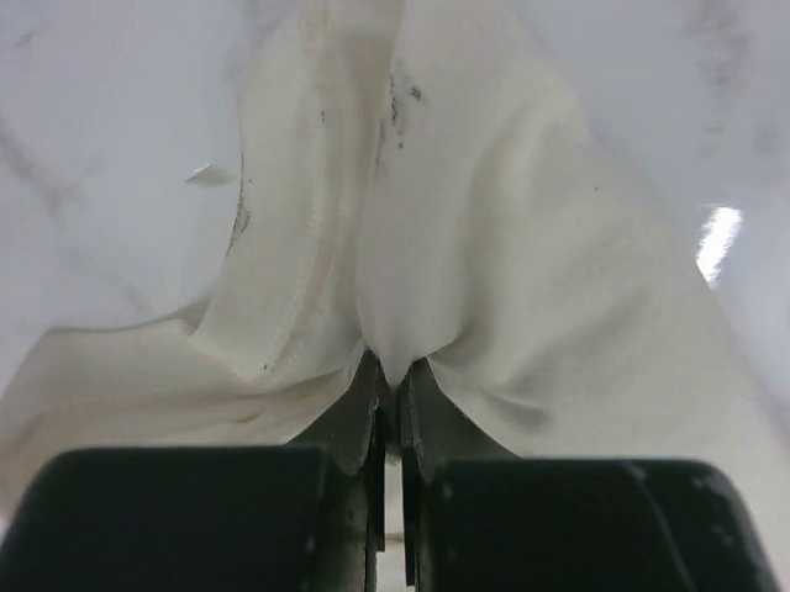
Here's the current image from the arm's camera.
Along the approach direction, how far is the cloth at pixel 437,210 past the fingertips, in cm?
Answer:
Approx. 1.7 cm.
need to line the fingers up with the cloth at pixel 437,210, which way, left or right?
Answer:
Right.
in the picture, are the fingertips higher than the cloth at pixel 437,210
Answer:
No.
